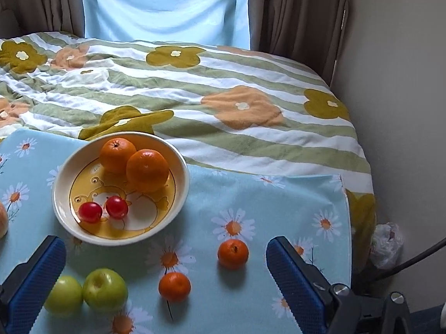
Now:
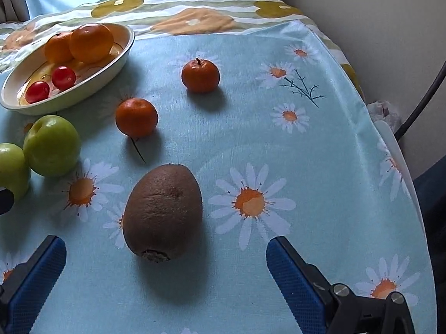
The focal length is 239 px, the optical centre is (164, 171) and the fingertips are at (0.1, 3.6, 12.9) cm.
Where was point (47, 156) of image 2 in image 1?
[102, 305]
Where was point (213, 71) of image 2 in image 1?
[244, 256]
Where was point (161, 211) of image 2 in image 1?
out of view
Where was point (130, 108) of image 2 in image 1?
[172, 286]
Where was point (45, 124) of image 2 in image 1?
[102, 279]
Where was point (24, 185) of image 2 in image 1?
[77, 309]
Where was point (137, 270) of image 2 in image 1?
out of view
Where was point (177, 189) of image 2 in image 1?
out of view
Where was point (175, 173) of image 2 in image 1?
out of view
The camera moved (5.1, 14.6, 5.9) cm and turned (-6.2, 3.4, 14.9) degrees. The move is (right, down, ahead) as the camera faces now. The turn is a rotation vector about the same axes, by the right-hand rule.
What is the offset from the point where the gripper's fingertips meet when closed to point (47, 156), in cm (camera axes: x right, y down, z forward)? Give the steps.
Same point in image 1: (102, 305)
Lens distortion: too large to triangulate
Depth ~ 17.0 cm
Right of the camera ~ -9.1 cm
Down from the camera ~ -1.2 cm
Offset = (right, down, depth) - fingertips = (-9.1, -1.2, 17.0) - (0.1, 3.6, 12.9) = (-9.2, -4.8, 4.1) cm
Between the fingers? no
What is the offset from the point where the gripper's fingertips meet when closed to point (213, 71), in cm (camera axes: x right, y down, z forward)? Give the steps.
Same point in image 1: (244, 256)
Lens distortion: too large to triangulate
Depth ~ 21.4 cm
Right of the camera ~ 4.7 cm
Down from the camera ~ -9.7 cm
Offset = (right, down, depth) - fingertips = (4.7, -9.7, 21.4) - (0.1, 3.6, 12.9) = (4.6, -13.3, 8.5) cm
Between the fingers? no
